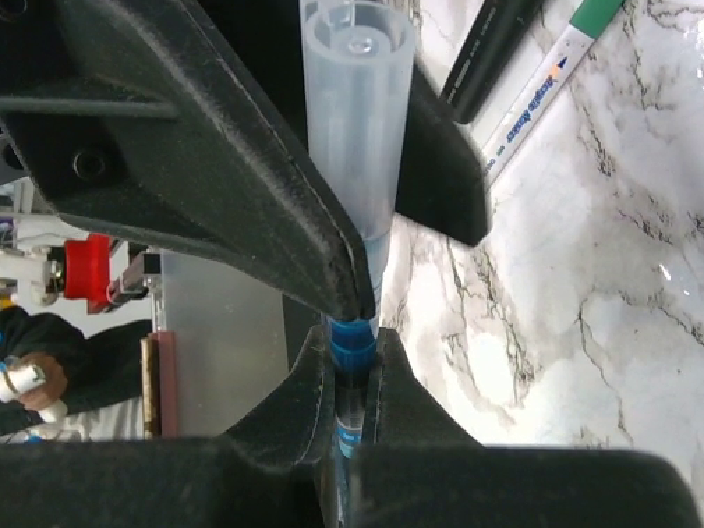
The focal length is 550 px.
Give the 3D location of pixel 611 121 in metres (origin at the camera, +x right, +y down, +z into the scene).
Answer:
(0.100, -0.055, 0.205)

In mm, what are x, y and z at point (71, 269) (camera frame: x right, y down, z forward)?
(-500, 10, 1003)

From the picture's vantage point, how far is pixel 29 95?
101 millimetres

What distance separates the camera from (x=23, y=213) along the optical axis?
88.13 inches

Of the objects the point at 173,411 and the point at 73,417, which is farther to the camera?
the point at 73,417

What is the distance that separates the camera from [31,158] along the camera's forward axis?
0.355 feet

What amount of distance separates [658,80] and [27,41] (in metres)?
0.191

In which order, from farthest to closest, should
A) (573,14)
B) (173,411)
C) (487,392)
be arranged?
(173,411)
(487,392)
(573,14)

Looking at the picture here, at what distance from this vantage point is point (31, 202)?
2219 millimetres

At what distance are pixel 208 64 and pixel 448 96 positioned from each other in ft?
0.693

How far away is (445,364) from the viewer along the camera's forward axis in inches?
11.20

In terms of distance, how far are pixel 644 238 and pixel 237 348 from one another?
0.415 meters

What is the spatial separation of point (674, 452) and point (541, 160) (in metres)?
0.125

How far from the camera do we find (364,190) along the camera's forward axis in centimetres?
9.2

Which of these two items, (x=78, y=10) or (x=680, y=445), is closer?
(x=78, y=10)

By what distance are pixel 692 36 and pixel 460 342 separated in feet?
0.536

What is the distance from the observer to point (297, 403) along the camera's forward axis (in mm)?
94

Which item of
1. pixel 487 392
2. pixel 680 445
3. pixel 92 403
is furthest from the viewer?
pixel 92 403

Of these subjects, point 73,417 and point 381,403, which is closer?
point 381,403

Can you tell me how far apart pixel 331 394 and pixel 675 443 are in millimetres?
149

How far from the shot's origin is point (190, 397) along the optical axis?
659 millimetres

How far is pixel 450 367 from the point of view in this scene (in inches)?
11.08

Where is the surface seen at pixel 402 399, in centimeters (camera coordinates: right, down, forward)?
(0.9, 2.3, 9.4)
